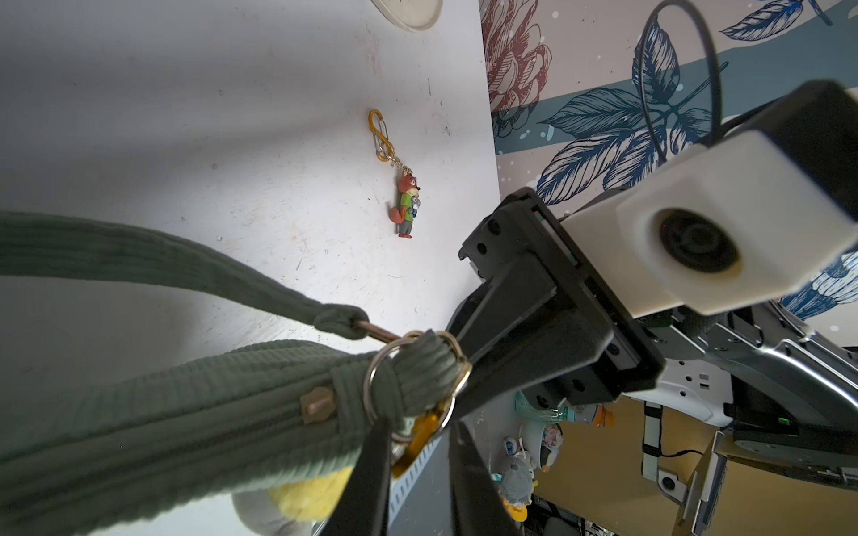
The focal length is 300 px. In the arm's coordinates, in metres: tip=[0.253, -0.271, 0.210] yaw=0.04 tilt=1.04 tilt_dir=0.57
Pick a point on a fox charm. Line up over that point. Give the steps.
Fox charm: at (407, 204)
Going straight down, the gripper lands at: (407, 425)
Offset right in the image ≈ 0.219 m
Offset up in the image ≈ 0.112 m
Image right, in the arm's axes = (cos(yaw), sin(yaw)) = (cos(0.04), sin(0.04)) = (0.999, 0.040)
Image up, in the arm's axes = (-sin(yaw), cos(yaw)) = (-0.040, 0.999)
Move = offset right * image right + offset up * image up = 0.219 * (0.999, 0.040) + 0.112 * (-0.040, 0.999) = (0.214, 0.121) m
New position = tip + move = (0.253, -0.271) + (0.214, 0.121) = (0.467, -0.150) m
Distance to move = sqrt(0.214^2 + 0.121^2) = 0.246 m
Lined up to begin with (within 0.02 m)? 0.246 >= 0.02, so no
